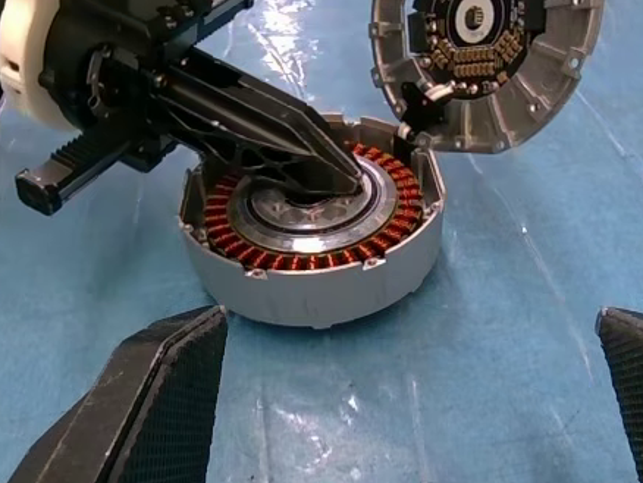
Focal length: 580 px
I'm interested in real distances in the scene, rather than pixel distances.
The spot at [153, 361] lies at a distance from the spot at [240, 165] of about 12 centimeters.
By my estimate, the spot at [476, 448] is 16 centimeters from the camera.
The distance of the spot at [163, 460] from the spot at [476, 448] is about 11 centimeters.
